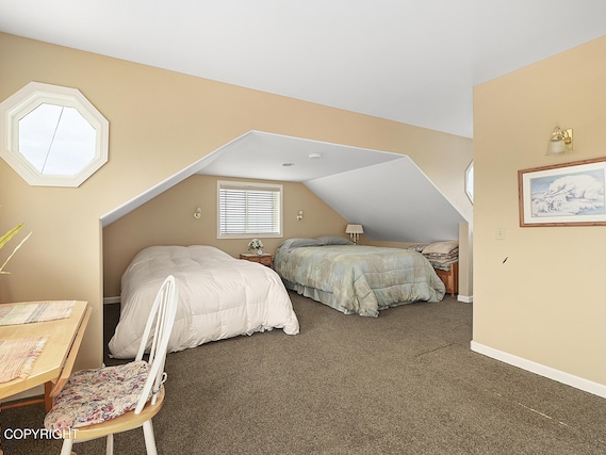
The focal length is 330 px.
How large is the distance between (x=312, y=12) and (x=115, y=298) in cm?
455

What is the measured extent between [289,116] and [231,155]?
3.78 feet

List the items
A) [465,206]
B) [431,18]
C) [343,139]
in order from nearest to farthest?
[431,18] < [343,139] < [465,206]

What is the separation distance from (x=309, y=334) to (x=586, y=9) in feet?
10.7

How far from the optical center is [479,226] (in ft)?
9.95

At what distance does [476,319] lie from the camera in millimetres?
3044

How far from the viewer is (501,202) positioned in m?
2.86

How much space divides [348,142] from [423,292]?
8.14 ft

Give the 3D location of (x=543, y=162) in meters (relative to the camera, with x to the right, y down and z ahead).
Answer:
(1.89, -0.51, 2.58)

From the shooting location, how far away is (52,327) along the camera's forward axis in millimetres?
1466

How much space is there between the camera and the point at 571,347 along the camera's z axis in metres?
2.41

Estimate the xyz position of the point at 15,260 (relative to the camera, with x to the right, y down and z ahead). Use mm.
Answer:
(-1988, 228, 2262)

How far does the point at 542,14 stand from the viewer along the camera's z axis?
201 centimetres

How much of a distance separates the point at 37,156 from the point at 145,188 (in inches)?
28.0

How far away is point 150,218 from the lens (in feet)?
16.7

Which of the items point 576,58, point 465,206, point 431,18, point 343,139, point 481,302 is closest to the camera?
point 431,18

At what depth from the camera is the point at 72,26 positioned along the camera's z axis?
2.16 meters

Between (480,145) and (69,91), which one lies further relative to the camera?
(480,145)

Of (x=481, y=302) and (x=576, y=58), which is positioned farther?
(x=481, y=302)

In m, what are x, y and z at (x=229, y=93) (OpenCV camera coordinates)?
(-0.68, -1.25, 3.05)

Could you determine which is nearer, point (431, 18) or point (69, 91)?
point (431, 18)

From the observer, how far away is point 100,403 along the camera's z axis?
130 cm

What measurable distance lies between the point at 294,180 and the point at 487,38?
14.2 feet
